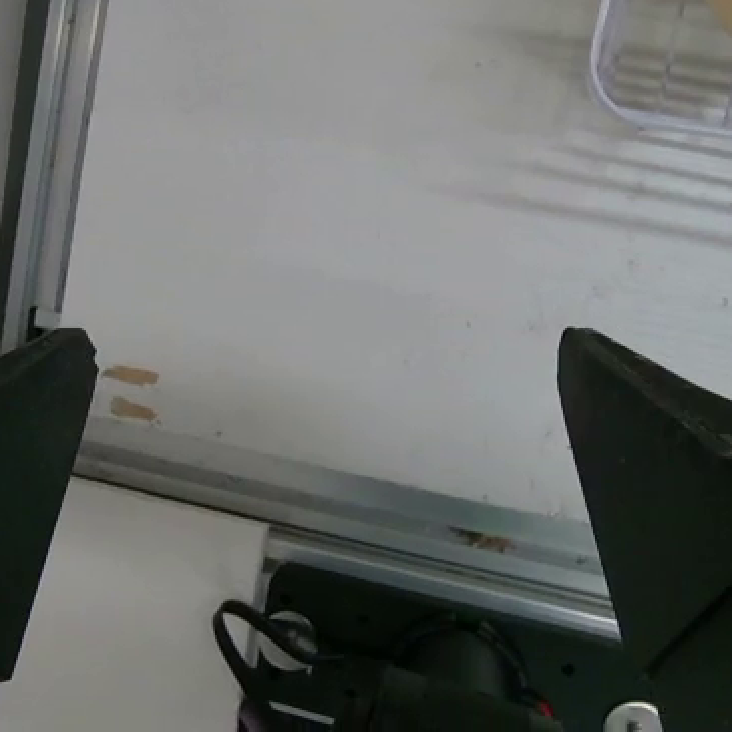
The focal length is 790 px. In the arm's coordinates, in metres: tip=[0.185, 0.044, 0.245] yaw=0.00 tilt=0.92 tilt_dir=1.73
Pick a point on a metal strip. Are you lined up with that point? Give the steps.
Metal strip: pixel (63, 69)
Going straight down, the gripper lands at: (438, 298)
Gap right in the image ≈ -0.202 m
Gap up in the image ≈ 0.123 m
Image right, in the arm's axes = (cos(yaw), sin(yaw)) = (cos(0.00), sin(0.00)) = (1.000, 0.000)
Image up, in the arm's axes = (-sin(yaw), cos(yaw)) = (0.000, 1.000)
Move = gap right × image right + gap up × image up = -0.202 × (1.000, 0.000) + 0.123 × (0.000, 1.000) = (-0.202, 0.123) m
New position = tip + move = (0.185, 0.044) + (-0.202, 0.123) = (-0.017, 0.167) m
Length of the move = √((-0.202)² + 0.123²) = 0.237 m
Lined up (within 0.02 m)? 0.237 ≥ 0.02, so no
